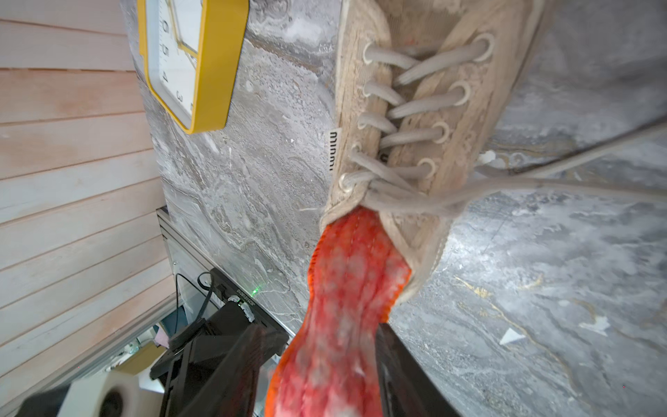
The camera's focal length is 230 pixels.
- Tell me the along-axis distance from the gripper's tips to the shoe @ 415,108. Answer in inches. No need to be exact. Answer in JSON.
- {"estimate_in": 2}
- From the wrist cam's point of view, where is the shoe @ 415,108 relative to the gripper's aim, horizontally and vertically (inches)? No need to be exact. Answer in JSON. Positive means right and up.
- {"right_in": 2, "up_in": 3}
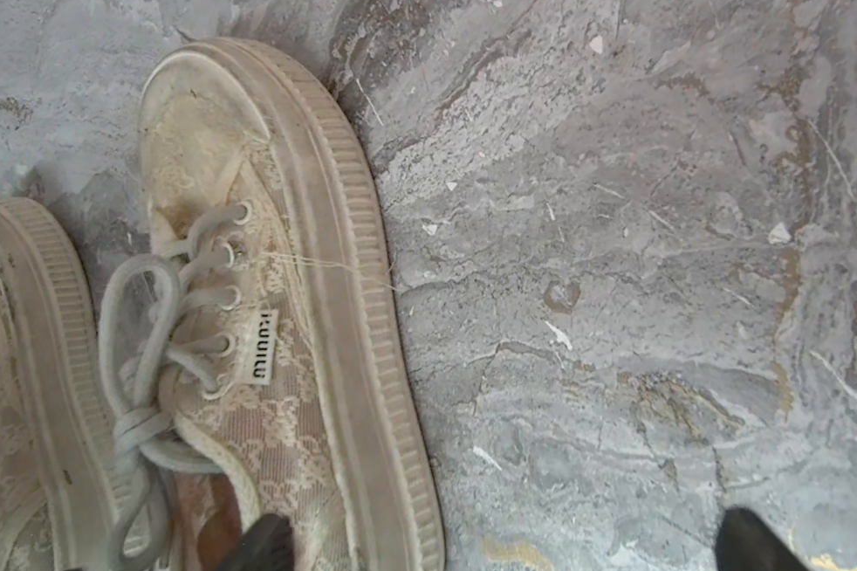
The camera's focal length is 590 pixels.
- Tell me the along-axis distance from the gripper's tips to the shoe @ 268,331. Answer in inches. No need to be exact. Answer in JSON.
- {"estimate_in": 4}
